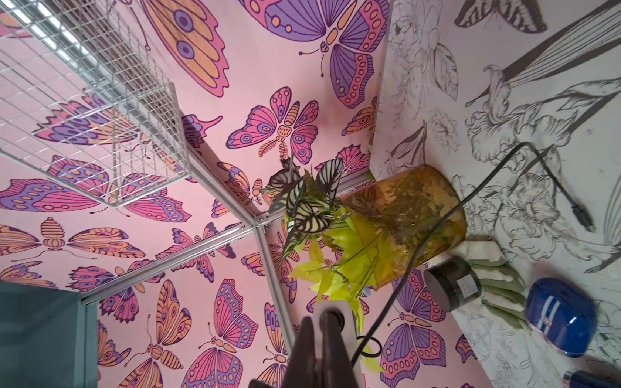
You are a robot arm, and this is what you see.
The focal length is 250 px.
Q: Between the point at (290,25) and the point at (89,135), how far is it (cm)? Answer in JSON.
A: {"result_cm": 35.3}
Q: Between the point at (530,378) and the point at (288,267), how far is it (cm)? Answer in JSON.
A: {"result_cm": 56.3}
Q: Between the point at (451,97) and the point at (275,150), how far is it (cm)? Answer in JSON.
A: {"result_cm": 38.3}
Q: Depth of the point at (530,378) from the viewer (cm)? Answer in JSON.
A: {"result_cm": 38.0}
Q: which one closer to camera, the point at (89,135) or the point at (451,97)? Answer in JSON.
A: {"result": "point at (451,97)"}
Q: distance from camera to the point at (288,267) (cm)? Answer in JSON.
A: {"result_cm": 76.5}
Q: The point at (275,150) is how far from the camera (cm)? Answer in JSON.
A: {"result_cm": 59.1}
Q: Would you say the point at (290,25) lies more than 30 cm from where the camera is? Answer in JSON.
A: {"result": true}
